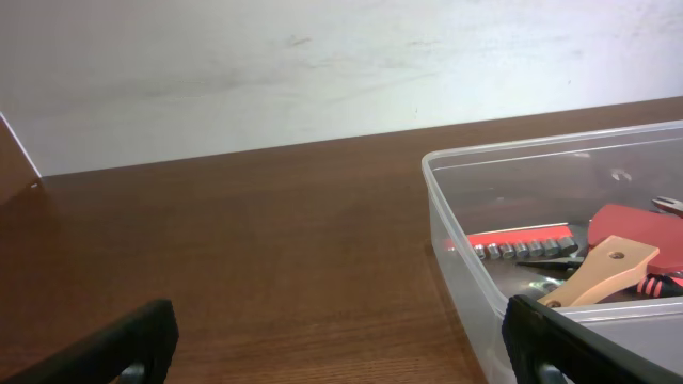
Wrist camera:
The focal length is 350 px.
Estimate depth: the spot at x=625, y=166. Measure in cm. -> 32.7 cm
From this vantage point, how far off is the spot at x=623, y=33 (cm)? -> 55.9 cm
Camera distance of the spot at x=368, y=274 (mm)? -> 335 mm
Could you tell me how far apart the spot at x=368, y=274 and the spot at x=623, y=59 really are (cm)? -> 59.6 cm
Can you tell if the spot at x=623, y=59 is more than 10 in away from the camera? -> Yes
